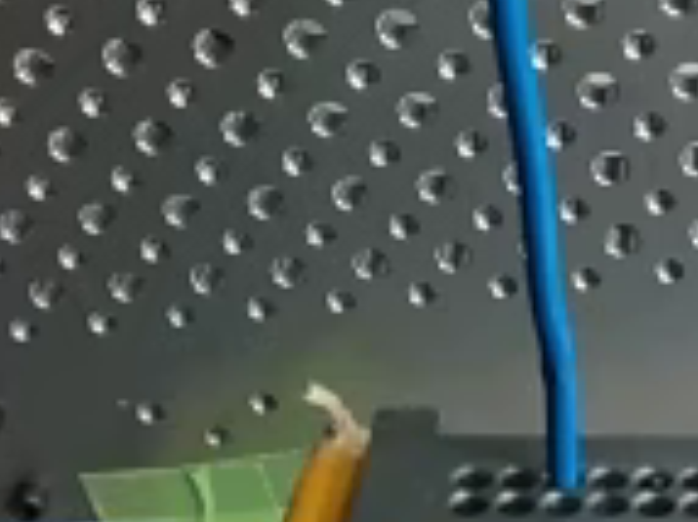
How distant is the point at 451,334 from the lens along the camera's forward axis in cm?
35.9

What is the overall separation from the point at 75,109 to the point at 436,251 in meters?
0.086

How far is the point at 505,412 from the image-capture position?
0.372 meters

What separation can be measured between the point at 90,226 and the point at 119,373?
0.044 meters

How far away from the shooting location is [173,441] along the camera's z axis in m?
0.395

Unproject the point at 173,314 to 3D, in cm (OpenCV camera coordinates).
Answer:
(-4.2, 1.3, 37.1)

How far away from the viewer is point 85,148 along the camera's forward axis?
345 millimetres

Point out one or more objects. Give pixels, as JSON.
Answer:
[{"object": "cable", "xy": [524, 65]}]

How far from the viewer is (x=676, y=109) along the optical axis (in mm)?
312

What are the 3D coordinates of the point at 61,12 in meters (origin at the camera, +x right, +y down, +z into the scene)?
(-0.060, -0.053, 0.326)

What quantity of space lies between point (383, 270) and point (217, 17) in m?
0.072

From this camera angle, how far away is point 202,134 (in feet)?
1.104

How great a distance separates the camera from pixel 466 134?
1.066ft

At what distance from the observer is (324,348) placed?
0.369m

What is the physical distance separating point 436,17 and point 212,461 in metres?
0.147
